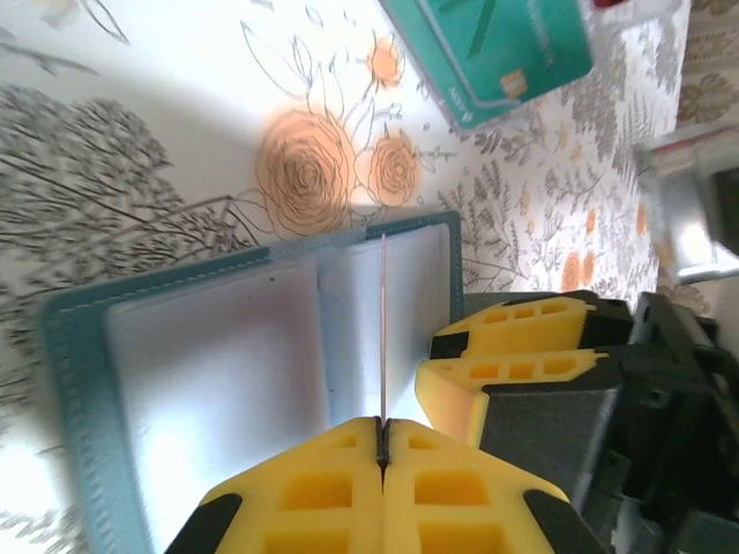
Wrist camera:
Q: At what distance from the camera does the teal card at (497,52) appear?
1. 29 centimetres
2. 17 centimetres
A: 2
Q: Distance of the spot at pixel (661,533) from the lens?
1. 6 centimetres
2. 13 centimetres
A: 2
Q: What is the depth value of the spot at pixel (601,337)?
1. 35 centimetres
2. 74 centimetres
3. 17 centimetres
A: 3
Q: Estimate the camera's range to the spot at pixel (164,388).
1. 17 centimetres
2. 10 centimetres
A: 2
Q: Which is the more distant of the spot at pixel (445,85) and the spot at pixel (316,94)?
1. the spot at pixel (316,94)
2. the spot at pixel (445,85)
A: 2
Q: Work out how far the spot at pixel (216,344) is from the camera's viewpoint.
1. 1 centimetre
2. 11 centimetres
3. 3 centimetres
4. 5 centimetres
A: 2
